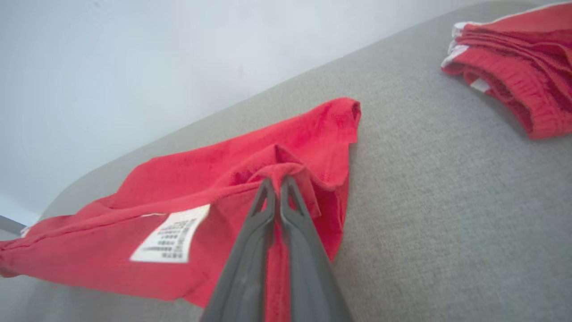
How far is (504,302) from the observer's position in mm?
114

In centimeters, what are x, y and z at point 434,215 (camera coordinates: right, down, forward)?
(10.5, 2.8, 15.1)

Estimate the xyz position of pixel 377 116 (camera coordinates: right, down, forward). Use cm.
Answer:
(9.5, -6.3, 22.6)

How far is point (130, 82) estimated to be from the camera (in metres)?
0.523

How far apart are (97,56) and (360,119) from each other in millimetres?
610

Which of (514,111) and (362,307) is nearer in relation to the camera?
(362,307)

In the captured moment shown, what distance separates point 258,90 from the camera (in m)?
0.548

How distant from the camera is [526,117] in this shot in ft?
0.509

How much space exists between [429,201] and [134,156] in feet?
1.607

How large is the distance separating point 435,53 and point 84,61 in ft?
2.311

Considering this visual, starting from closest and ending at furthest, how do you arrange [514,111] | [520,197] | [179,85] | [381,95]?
[520,197] → [514,111] → [381,95] → [179,85]

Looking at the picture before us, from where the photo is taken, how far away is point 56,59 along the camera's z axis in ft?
1.557

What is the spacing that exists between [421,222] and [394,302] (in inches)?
2.24

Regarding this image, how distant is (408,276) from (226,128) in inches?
11.74

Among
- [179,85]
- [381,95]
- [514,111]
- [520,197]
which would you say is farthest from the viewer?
[179,85]

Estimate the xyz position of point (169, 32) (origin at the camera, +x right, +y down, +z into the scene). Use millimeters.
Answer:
(-252, -308, 455)

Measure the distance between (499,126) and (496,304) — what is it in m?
0.137

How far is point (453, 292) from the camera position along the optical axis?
0.125m

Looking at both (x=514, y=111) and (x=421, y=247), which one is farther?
(x=514, y=111)

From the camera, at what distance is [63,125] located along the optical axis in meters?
0.595

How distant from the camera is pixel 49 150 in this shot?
64.8cm

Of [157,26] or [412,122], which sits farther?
[157,26]

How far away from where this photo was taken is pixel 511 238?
12.7 cm
